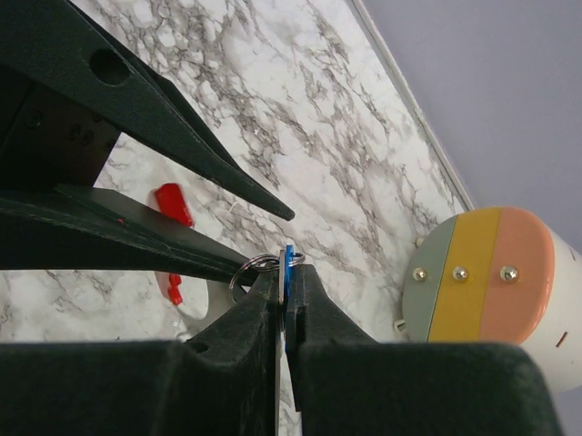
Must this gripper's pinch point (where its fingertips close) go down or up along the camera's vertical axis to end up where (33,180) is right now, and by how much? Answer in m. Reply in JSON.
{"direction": "up", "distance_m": 0.031}

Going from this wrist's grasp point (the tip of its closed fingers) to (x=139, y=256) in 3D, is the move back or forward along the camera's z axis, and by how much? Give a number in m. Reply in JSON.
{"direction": "back", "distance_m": 0.026}

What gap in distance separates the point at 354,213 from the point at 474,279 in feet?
0.686

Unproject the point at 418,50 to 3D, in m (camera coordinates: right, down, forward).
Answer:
(0.232, -0.304, 0.704)

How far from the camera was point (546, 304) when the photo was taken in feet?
1.444

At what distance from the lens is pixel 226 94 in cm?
57.3

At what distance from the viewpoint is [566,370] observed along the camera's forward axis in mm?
484

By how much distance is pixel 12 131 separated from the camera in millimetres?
114

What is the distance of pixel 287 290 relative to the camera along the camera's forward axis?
0.117 metres

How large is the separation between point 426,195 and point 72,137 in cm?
67.5

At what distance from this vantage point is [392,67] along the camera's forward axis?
0.738m

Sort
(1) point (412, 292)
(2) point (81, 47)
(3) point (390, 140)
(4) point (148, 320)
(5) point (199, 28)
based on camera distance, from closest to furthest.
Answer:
(2) point (81, 47) < (4) point (148, 320) < (5) point (199, 28) < (1) point (412, 292) < (3) point (390, 140)

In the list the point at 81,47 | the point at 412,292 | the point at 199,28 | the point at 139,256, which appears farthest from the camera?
the point at 412,292

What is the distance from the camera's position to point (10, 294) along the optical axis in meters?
0.427

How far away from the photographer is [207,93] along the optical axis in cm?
56.1

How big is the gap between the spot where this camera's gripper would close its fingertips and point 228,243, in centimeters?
40.2

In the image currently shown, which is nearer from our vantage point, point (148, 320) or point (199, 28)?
point (148, 320)

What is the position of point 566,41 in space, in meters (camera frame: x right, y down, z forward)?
(0.385, -0.247, 0.529)

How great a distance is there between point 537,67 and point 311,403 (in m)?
0.700

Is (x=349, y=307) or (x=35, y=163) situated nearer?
(x=35, y=163)

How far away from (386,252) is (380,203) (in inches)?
3.27

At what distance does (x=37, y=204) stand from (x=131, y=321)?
0.409m

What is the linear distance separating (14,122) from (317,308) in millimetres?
99

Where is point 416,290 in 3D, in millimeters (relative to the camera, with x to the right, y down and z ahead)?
(200, 115, 615)

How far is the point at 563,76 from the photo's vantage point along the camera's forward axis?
556mm

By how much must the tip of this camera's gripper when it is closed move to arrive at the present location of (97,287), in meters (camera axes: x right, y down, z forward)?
(-0.224, 0.061, 0.315)

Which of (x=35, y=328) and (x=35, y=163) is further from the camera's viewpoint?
(x=35, y=328)
